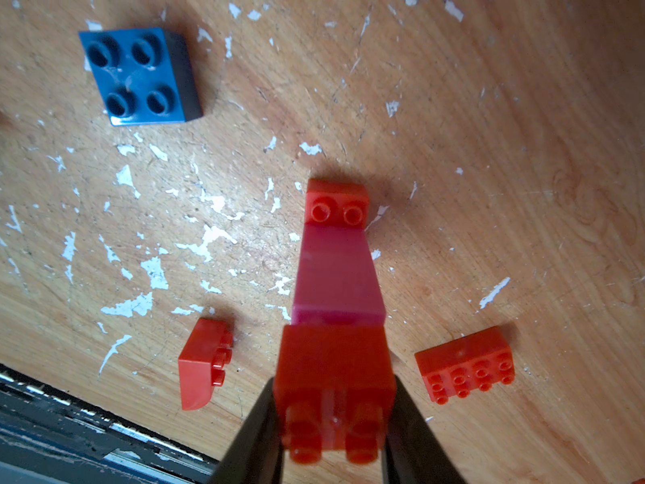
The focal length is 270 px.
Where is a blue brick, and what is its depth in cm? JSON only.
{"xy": [138, 59], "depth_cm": 10.4}
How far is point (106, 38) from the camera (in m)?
0.103
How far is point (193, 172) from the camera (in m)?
0.145
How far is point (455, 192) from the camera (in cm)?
15.5
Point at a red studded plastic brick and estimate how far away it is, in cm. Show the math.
Pixel: (472, 361)
Endpoints: (423, 381), (510, 352)
Size in the image = sqrt((510 - 423)**2 + (381 - 352)**2) = 92 px
True size ~ 6.3 cm
Distance = focal length * true size / size in the image = 270 * 6.3 / 92 = 18.5 cm
